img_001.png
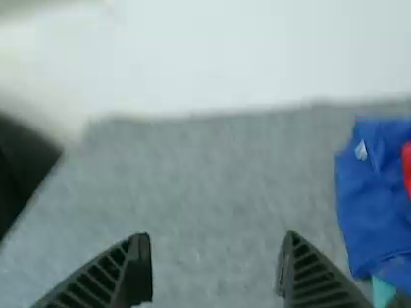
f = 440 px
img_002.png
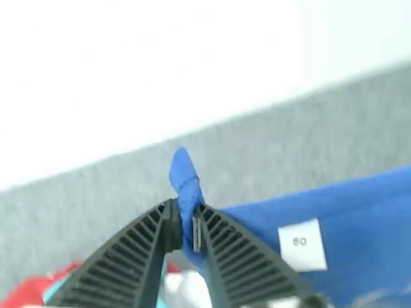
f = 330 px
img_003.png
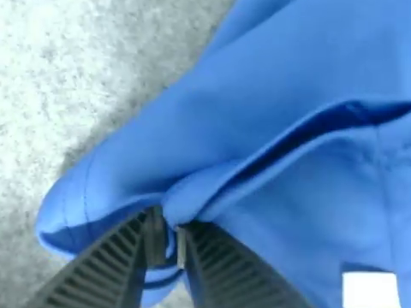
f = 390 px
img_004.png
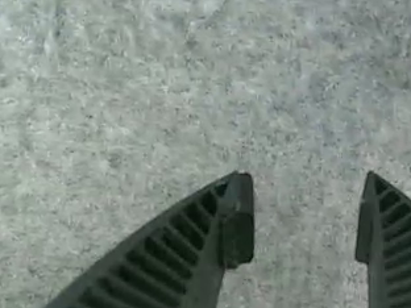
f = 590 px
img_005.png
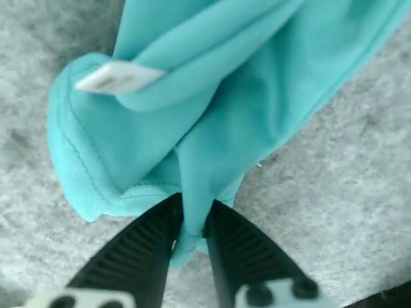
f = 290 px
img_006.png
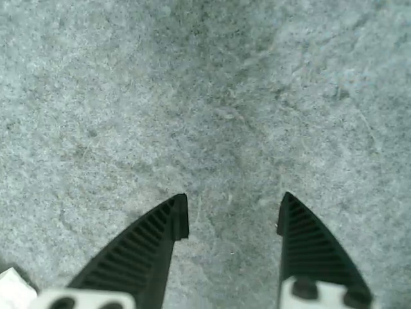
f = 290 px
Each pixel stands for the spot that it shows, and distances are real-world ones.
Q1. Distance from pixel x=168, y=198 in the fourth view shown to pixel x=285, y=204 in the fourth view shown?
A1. 49mm

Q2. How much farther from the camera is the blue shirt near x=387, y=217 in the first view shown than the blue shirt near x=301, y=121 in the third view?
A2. 286mm

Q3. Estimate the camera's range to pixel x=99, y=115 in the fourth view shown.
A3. 248mm

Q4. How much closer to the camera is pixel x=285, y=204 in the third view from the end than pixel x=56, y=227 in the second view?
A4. 244mm

